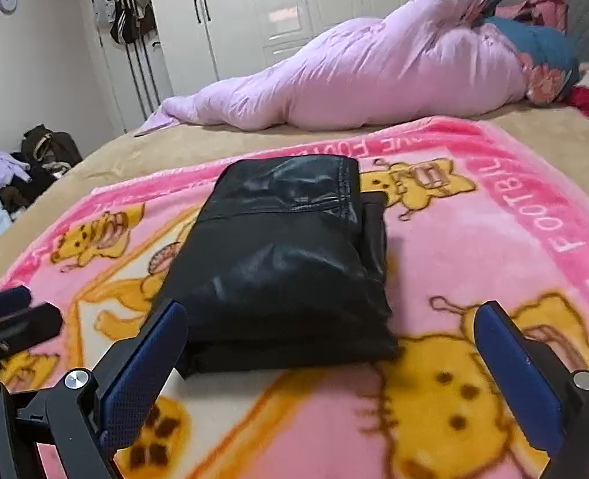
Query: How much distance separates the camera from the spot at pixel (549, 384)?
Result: 63mm
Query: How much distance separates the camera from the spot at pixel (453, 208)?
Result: 463mm
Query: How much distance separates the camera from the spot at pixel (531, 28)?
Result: 758mm
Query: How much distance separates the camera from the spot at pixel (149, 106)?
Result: 3202mm
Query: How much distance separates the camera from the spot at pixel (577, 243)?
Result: 325mm
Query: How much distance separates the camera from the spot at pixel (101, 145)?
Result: 3112mm
